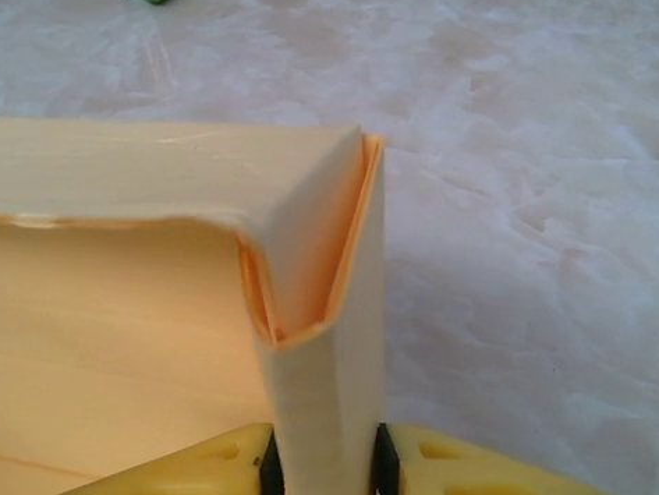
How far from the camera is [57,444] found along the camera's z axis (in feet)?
0.51

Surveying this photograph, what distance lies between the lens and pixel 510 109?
0.28m

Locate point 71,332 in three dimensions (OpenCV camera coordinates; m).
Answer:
(-0.059, 0.019, 0.125)

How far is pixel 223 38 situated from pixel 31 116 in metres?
0.12

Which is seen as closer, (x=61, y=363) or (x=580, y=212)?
(x=61, y=363)

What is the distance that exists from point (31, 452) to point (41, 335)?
56mm

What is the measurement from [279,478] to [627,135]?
0.25m

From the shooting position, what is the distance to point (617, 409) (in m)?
0.17

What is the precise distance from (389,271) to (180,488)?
0.503 ft

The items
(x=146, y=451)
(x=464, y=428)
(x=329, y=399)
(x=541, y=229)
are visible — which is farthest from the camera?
(x=541, y=229)

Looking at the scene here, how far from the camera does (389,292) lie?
20.9 centimetres

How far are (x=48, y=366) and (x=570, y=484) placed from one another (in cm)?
11.9

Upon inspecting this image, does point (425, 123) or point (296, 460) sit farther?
point (425, 123)

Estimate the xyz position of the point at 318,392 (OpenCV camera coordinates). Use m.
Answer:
(-0.001, 0.018, 0.068)

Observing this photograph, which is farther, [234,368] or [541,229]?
[541,229]

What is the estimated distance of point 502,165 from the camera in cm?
25.2

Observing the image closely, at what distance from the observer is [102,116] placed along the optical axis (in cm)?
29.5

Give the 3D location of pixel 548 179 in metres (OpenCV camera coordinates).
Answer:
(0.098, -0.030, 0.244)

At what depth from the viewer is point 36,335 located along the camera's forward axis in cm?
12.7

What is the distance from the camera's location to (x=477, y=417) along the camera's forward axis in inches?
6.88

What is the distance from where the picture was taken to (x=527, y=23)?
13.15 inches

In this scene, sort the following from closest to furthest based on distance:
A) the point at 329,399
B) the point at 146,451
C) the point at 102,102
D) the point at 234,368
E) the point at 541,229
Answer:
the point at 329,399, the point at 234,368, the point at 146,451, the point at 541,229, the point at 102,102

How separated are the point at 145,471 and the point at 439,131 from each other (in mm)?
229
